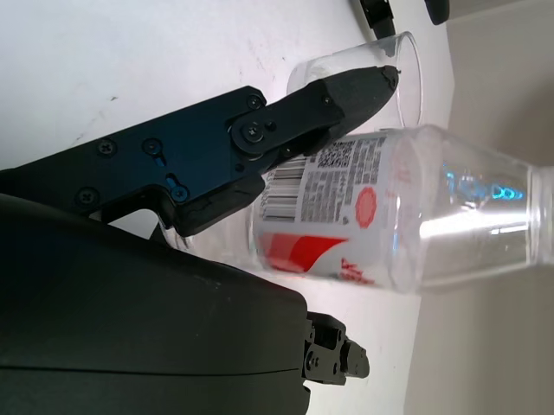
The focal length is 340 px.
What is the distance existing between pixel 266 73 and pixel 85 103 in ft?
0.415

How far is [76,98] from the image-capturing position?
13.3cm

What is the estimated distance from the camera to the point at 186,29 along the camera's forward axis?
174mm

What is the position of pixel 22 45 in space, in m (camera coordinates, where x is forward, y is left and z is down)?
(0.117, 0.091, -0.057)

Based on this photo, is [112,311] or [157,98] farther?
[157,98]

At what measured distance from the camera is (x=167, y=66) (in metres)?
0.167

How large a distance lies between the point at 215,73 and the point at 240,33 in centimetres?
3.5

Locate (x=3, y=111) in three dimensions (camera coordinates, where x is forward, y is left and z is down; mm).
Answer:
(114, 95, -33)

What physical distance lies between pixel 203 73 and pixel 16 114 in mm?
94

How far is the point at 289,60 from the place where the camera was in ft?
0.823

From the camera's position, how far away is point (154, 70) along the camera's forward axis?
0.161 m

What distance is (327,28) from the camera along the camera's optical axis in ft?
0.956

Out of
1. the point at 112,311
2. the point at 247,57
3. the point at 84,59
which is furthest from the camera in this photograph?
the point at 247,57

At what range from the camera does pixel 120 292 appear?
5.4 cm

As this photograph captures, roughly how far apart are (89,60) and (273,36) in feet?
0.440

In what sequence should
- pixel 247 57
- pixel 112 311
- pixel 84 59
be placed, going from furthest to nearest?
pixel 247 57 > pixel 84 59 > pixel 112 311

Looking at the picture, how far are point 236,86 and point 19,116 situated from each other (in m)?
0.118

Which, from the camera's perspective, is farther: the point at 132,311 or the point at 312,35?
the point at 312,35

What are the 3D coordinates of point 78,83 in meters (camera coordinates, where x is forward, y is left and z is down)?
(0.133, 0.081, -0.050)

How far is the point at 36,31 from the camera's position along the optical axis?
12.1 centimetres

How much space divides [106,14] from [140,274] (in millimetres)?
134

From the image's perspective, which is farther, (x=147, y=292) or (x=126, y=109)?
(x=126, y=109)

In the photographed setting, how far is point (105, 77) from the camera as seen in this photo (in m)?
0.142
